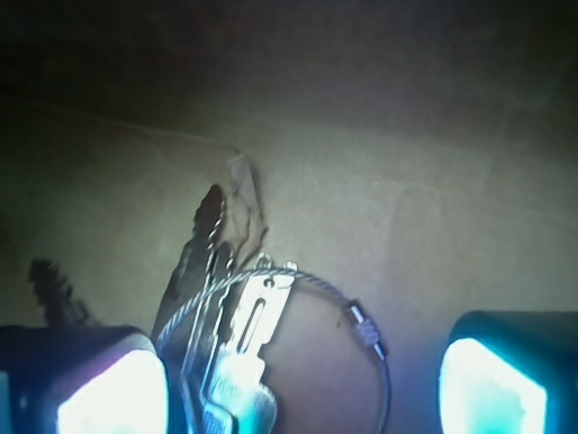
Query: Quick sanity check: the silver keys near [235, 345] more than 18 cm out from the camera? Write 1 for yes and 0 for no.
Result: 0
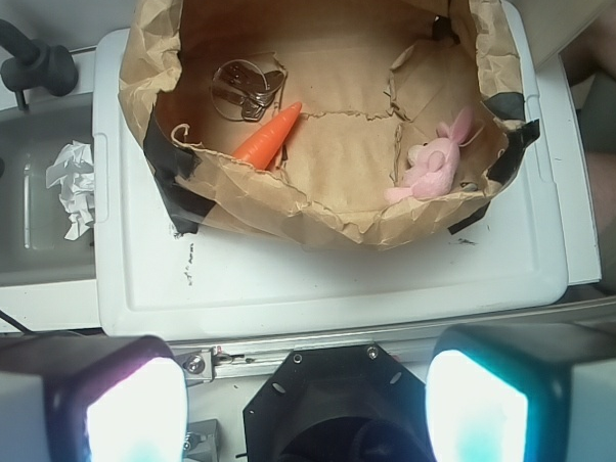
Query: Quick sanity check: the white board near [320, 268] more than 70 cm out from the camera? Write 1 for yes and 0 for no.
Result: 0
